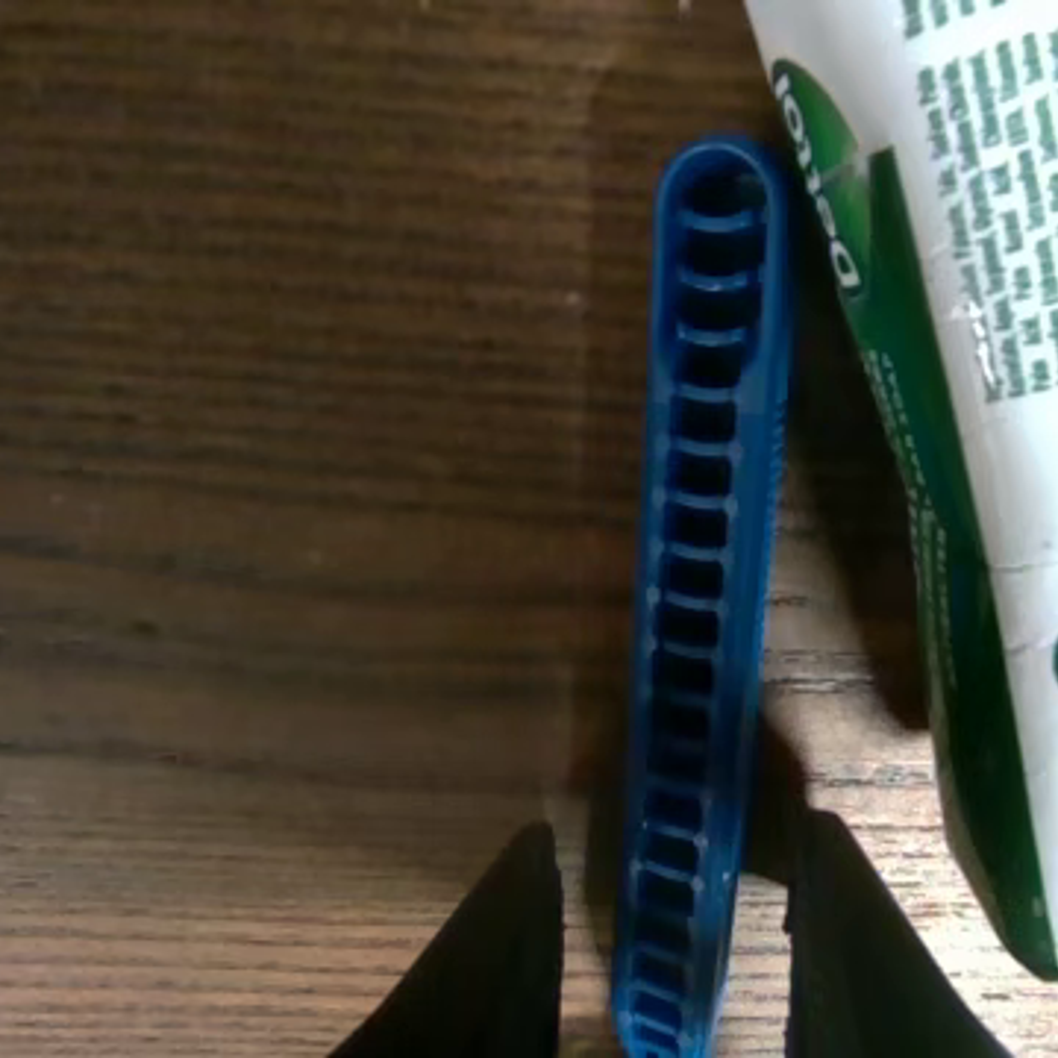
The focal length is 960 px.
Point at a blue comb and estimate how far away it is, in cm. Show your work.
Position in the image: (721, 230)
Endpoints: (638, 595), (761, 602)
Size in the image = √((761 − 638)² + (602 − 595)²) = 123 px
Real size ≈ 1.1 cm
Depth = focal length × real size / size in the image = 960 × 1.1 / 123 = 8.6 cm
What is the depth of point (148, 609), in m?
0.090
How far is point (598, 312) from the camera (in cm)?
8.5
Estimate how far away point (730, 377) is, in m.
0.083
